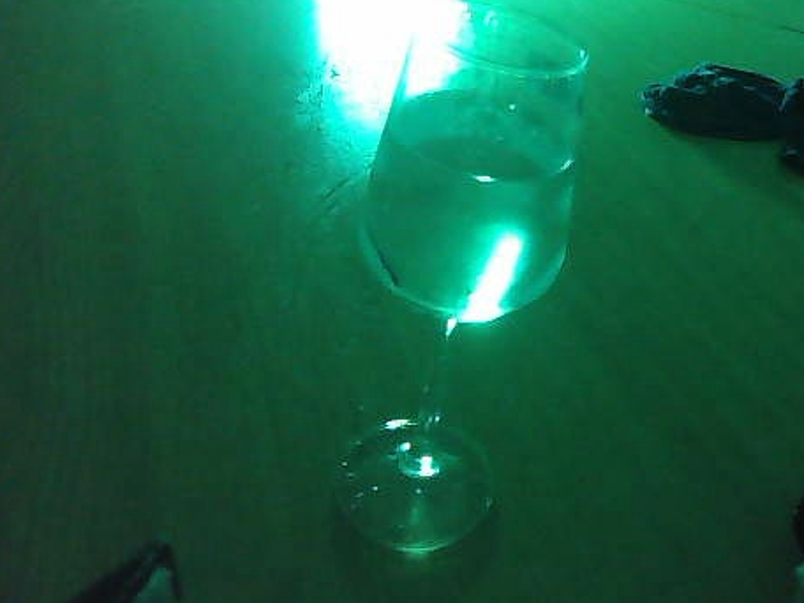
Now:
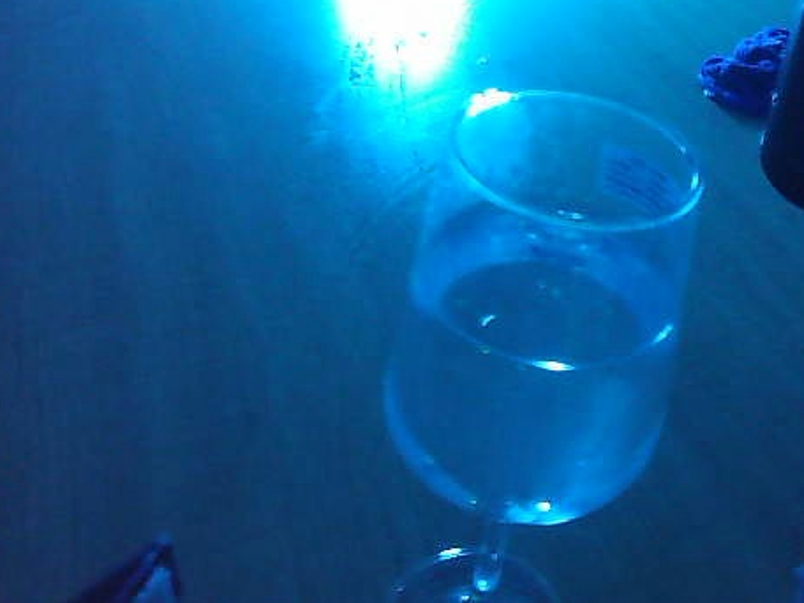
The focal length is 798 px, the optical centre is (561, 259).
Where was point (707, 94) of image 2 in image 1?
[648, 112]
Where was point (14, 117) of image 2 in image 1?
[34, 83]
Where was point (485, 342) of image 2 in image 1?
[435, 160]
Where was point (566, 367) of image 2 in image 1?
[492, 179]
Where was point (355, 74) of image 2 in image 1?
[335, 74]
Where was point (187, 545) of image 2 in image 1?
[181, 403]
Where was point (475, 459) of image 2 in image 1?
[423, 258]
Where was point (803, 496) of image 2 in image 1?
[697, 408]
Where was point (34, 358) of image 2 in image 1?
[52, 263]
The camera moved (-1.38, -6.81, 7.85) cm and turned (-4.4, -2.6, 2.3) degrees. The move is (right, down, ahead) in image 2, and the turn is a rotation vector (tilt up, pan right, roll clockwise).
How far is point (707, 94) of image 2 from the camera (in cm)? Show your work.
In image 1: (648, 112)
Lens distortion: small
With the camera's turn undone = (648, 112) rotated by (4.4, 2.6, -2.3) degrees = (679, 42)
Shift in y = 42 - 94 = -52 px
Pixels from centre = 42 - 259 = -217 px
Depth = (focal length * move down - pixels from centre * move ahead) / shift = (798 * (-6.81) - (-217) * 7.85) / (-52) = (-5434.38 - (-1703.45)) / (-52) = -3730.93 / (-52) = 71.7 cm
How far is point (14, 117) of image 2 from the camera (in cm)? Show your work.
In image 1: (34, 83)
Lens distortion: small
With the camera's turn undone = (34, 83) rotated by (4.4, 2.6, -2.3) degrees = (68, 44)
Shift in y = 44 - 117 = -73 px
Pixels from centre = 44 - 259 = -215 px
Depth = (focal length * move down - pixels from centre * move ahead) / shift = (798 * (-6.81) - (-215) * 7.85) / (-73) = (-5434.38 - (-1687.75)) / (-73) = -3746.63 / (-73) = 51.3 cm
